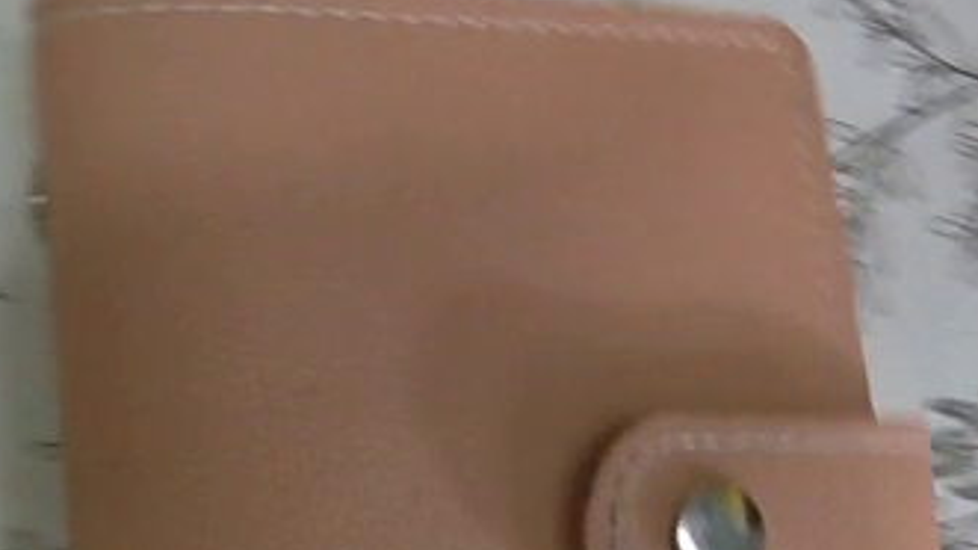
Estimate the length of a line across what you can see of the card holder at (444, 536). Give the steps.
Actual span ≈ 7.7 cm
Opposite edges: (72, 536), (928, 500)
Span in pixels = √((928 - 72)² + (536 - 500)²) = 857 px
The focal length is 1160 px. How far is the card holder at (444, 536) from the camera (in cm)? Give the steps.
Depth = focal length · actual span / span in pixels = 1160 · 7.7 / 857 = 10.4 cm
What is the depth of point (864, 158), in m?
0.14
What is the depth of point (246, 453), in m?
0.09
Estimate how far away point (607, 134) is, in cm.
11.1
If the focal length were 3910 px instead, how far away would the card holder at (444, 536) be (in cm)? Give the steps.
Depth = focal length · actual span / span in pixels = 3910 · 7.7 / 857 = 35.1 cm
